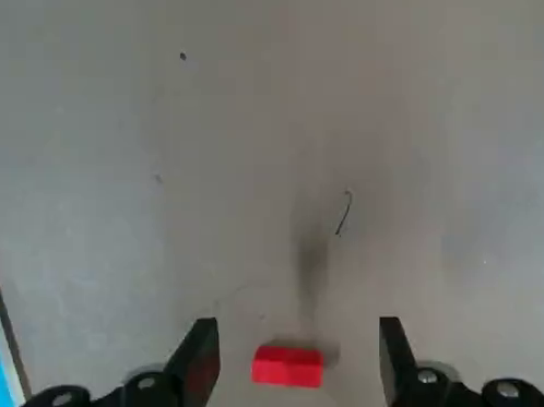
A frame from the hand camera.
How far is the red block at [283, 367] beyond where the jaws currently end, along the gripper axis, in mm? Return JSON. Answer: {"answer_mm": 32}
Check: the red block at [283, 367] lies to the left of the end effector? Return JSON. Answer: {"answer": true}
